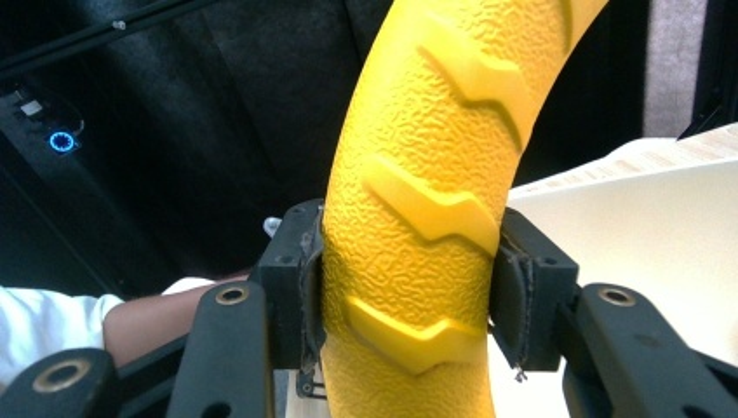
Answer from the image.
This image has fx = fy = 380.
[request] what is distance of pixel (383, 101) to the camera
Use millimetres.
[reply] 73 millimetres or so.
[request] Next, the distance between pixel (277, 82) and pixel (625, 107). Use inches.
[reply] Just about 45.1 inches.
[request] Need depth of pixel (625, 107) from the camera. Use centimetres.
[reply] It's roughly 127.2 centimetres from the lens.
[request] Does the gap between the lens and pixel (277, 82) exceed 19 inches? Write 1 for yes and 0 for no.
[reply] 1
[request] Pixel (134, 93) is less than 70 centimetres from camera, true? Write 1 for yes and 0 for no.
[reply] 0
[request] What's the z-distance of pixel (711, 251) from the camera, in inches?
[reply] Depth: 8.1 inches.
